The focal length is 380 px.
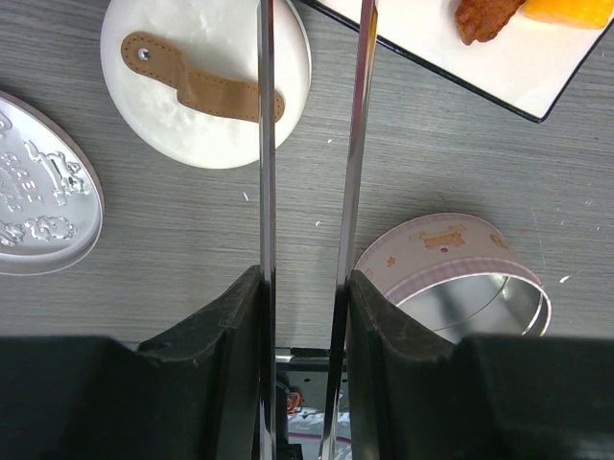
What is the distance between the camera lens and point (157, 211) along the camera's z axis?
264 mm

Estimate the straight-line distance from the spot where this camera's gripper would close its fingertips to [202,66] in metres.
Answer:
0.115

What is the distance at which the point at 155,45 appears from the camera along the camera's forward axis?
6.96 inches

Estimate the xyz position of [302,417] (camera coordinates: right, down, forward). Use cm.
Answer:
(-0.6, 22.1, 44.5)

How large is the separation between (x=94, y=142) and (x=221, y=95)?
10.3 centimetres

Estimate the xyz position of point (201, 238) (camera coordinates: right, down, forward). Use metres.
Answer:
(-0.079, 0.005, 0.281)

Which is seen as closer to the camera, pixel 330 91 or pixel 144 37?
pixel 144 37

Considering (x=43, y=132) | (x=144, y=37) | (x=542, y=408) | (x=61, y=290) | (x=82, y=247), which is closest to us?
(x=542, y=408)

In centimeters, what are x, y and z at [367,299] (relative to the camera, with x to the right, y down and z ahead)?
(1.7, 1.9, 10.8)

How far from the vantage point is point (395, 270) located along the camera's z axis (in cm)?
25.9

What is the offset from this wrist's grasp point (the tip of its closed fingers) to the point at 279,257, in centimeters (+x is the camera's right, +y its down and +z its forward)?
(-2.0, 0.3, 14.8)

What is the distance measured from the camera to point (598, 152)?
261 millimetres

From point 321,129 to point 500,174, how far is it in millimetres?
134

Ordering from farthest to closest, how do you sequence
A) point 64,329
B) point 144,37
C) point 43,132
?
1. point 64,329
2. point 43,132
3. point 144,37

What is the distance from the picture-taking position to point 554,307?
14.24 inches

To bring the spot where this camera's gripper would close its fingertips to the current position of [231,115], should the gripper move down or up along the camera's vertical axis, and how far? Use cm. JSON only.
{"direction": "up", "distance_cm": 7.6}

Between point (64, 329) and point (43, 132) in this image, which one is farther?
point (64, 329)

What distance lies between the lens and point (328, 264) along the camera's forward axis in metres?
0.306

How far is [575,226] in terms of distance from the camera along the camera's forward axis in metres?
0.301

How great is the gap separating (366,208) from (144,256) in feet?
0.564

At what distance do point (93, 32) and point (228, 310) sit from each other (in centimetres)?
18.3

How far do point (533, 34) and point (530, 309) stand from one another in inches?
7.51

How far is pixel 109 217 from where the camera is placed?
0.866 feet

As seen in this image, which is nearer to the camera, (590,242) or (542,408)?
(542,408)

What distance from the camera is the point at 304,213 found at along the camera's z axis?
274 millimetres

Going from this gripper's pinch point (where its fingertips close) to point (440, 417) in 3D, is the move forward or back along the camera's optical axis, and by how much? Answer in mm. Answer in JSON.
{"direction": "back", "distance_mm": 108}

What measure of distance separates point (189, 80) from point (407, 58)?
12.3 centimetres
